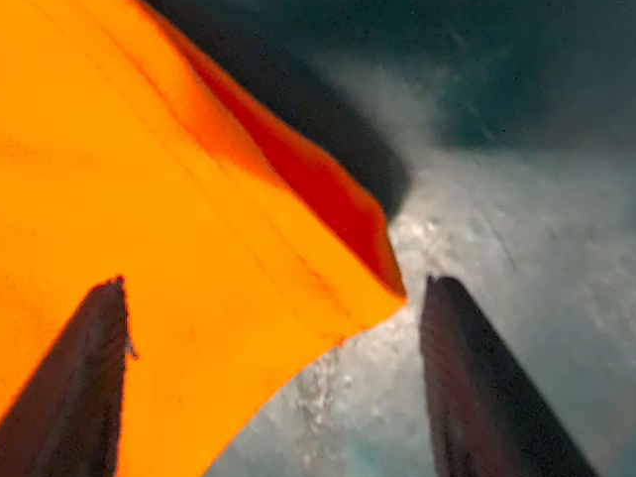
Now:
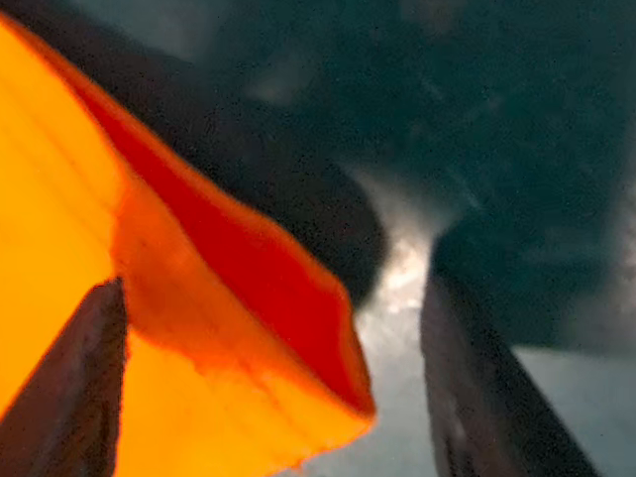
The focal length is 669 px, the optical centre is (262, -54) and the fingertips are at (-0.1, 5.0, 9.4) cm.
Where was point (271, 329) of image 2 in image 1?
[323, 230]
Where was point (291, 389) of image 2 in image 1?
[339, 275]
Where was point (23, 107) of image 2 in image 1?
[118, 48]
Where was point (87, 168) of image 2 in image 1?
[173, 99]
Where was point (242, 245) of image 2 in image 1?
[299, 162]
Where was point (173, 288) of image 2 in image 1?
[240, 198]
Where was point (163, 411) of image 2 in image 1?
[224, 304]
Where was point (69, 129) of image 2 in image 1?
[159, 67]
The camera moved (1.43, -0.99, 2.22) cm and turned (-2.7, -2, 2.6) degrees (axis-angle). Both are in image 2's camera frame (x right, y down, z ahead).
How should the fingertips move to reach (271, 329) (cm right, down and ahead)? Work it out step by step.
Same point in image 1: (323, 230)
Lens distortion: small
With the camera's turn undone = (323, 230) rotated by (2.7, 2, -2.6) degrees = (357, 191)
Shift in y = 191 − 329 = -138 px
Pixels from centre = 191 − (-54) = 245 px
Depth = (focal length × move down − pixels from centre × move ahead) / shift = (669 × (-0.99) − 245 × 2.22) / (-138) = (-662.31 − 543.9) / (-138) = -1206.21 / (-138) = 8.7 cm
Right of the camera ≈ 0.1 cm
Down from the camera ≈ 4.7 cm
Offset = (right, down, depth) − fingertips = (0.1, 4.7, 8.7) − (-0.1, 5.0, 9.4) = (0.2, -0.3, -0.7) cm
Between the fingers? yes
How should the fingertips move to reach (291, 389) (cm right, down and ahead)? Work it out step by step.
Same point in image 1: (339, 275)
Lens distortion: small
With the camera's turn undone = (339, 275) rotated by (2.7, 2, -2.6) degrees = (375, 234)
Shift in y = 234 − 389 = -155 px
Pixels from centre = 234 − (-54) = 288 px
Depth = (focal length × move down − pixels from centre × move ahead) / shift = (669 × (-0.99) − 288 × 2.22) / (-155) = (-662.31 − 639.36) / (-155) = -1301.67 / (-155) = 8.4 cm
Right of the camera ≈ 0.4 cm
Down from the camera ≈ 5.2 cm
Offset = (right, down, depth) − fingertips = (0.4, 5.2, 8.4) − (-0.1, 5.0, 9.4) = (0.5, 0.2, -1.0) cm
Between the fingers? yes
